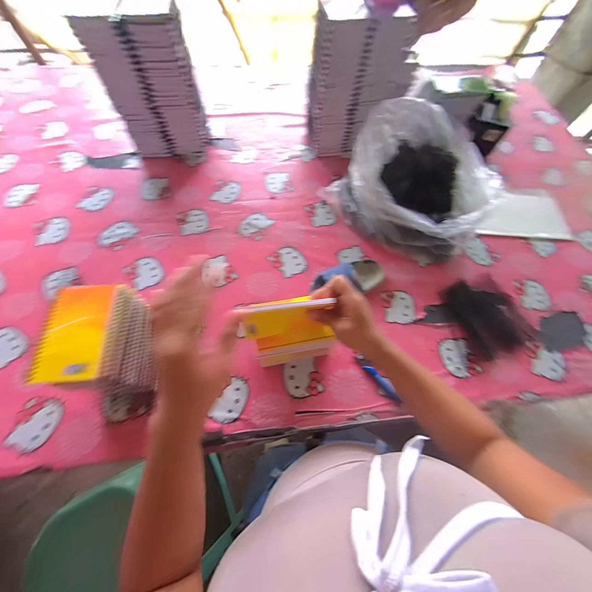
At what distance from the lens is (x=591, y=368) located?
53.3cm

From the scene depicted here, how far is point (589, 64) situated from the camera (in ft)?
4.704

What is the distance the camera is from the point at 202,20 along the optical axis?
1.265 metres

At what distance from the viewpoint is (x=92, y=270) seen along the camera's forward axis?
0.555 m

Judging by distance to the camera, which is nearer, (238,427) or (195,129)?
(238,427)

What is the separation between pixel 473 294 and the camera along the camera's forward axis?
0.569 m

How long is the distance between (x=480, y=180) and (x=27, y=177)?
1123 millimetres

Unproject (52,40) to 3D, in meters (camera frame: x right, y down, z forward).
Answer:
(-0.978, -1.026, 1.032)

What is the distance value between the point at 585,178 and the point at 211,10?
1699mm

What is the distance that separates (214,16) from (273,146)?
1.088 metres

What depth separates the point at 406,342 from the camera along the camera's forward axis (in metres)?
0.538

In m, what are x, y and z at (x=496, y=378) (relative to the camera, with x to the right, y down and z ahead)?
(0.394, 0.163, 0.507)

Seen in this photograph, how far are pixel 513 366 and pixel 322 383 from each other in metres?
0.391

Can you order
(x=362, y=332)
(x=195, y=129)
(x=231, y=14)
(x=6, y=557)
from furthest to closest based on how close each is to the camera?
(x=231, y=14), (x=6, y=557), (x=195, y=129), (x=362, y=332)

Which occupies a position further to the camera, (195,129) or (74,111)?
(74,111)

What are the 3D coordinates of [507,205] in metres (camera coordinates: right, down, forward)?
(0.674, -0.288, 0.817)

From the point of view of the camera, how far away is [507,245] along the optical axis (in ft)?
2.215

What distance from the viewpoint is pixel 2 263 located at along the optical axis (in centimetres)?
55.6

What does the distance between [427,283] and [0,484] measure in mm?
1746

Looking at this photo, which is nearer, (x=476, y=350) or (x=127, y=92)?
(x=476, y=350)

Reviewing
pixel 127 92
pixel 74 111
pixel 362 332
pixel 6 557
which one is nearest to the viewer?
pixel 362 332

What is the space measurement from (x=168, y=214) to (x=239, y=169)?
0.755ft

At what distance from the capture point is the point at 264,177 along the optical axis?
2.311 feet
